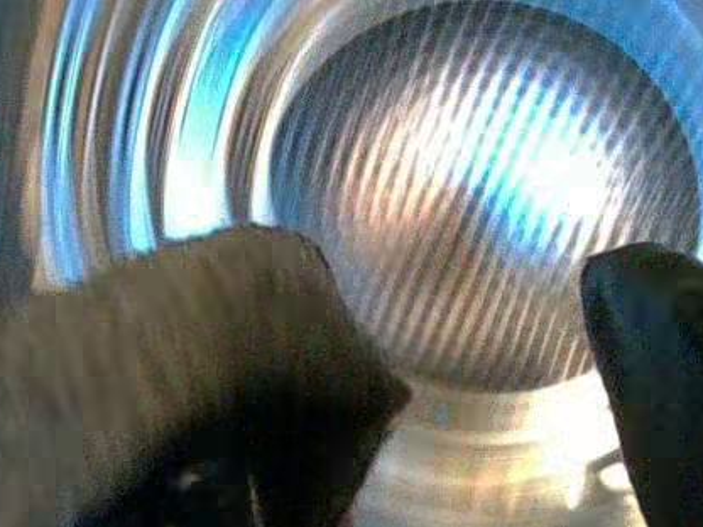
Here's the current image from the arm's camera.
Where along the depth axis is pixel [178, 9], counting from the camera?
453 mm
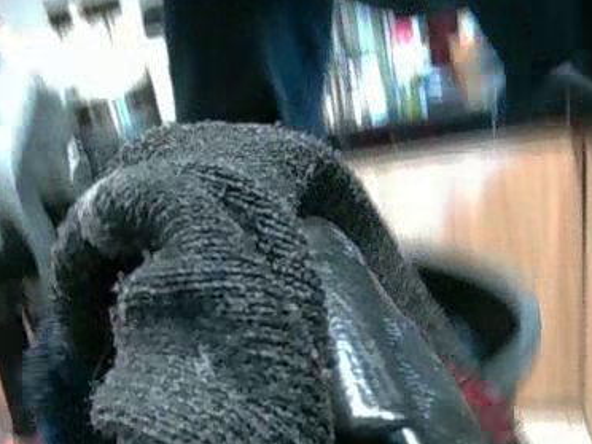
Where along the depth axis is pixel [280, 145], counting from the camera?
84 mm
